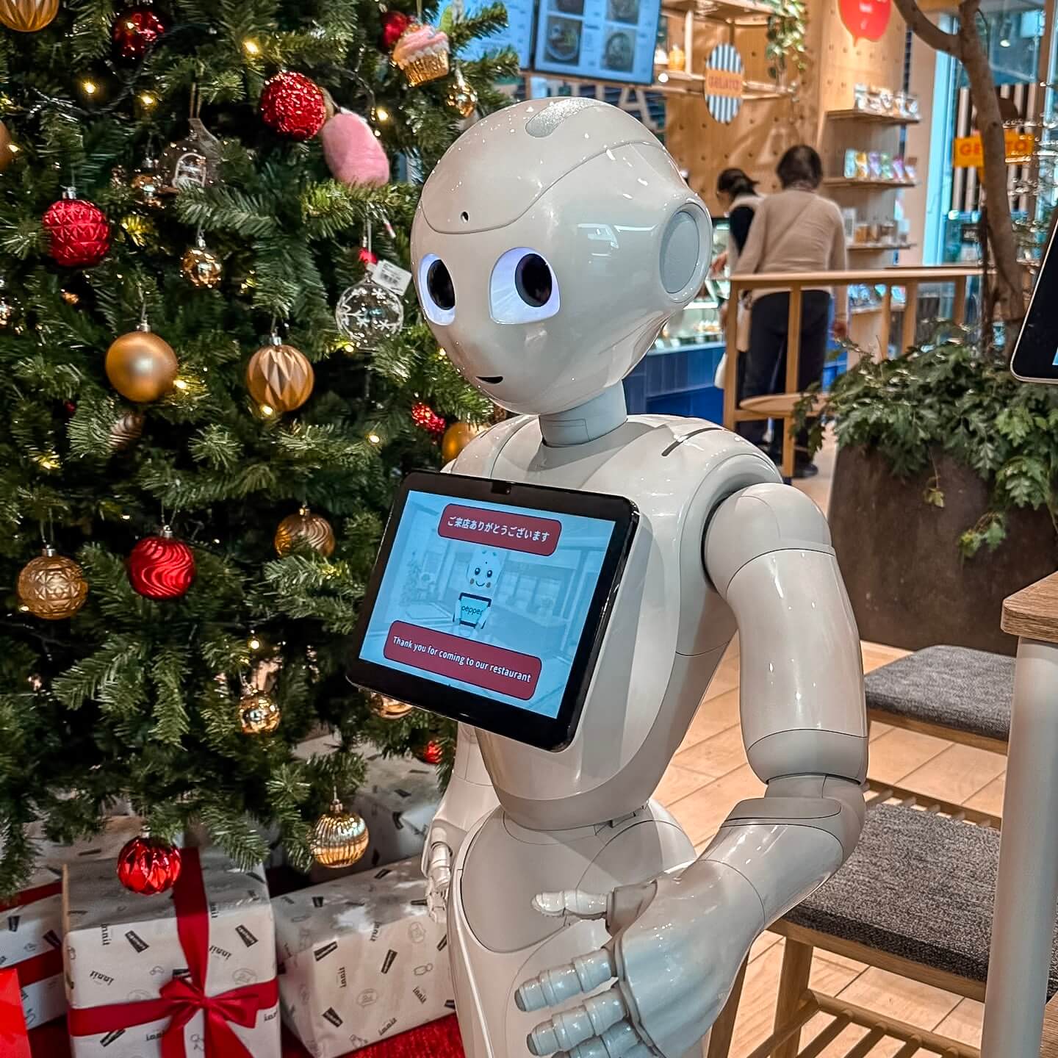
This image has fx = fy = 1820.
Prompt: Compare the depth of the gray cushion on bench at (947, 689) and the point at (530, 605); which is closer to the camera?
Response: point at (530, 605)

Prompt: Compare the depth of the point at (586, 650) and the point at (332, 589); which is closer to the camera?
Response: point at (586, 650)

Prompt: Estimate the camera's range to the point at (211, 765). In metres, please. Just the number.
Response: 3.29

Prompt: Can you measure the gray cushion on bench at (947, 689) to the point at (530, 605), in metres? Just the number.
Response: 1.37

